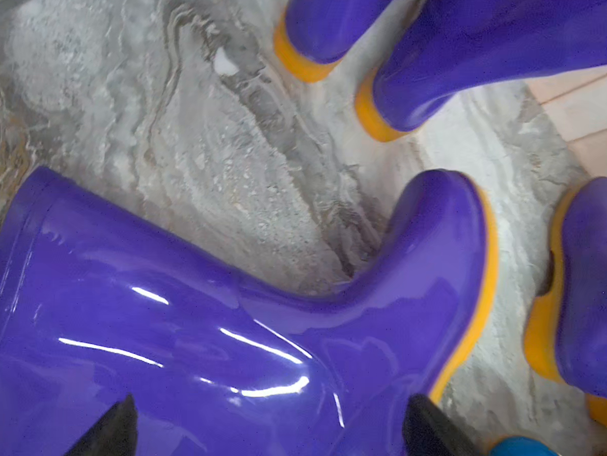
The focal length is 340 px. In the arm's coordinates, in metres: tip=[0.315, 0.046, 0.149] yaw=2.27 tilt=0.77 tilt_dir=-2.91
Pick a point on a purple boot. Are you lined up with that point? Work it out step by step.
Purple boot: at (161, 327)
Going straight down, the gripper lands at: (197, 352)
Gap right in the image ≈ -0.019 m
Gap up in the image ≈ 0.013 m
Image right, in the arm's axes = (cos(yaw), sin(yaw)) = (cos(2.27), sin(2.27)) = (-0.644, 0.765)
Image up, in the arm's axes = (-sin(yaw), cos(yaw)) = (-0.765, -0.644)
Move = gap right × image right + gap up × image up = -0.019 × (-0.644, 0.765) + 0.013 × (-0.765, -0.644) = (0.002, -0.023) m
Goal = tip + move = (0.315, 0.046) + (0.002, -0.023) = (0.317, 0.023) m
Distance to move = √(0.002² + (-0.023)²) = 0.023 m
Lined up (within 0.02 m)? 0.023 ≥ 0.02, so no
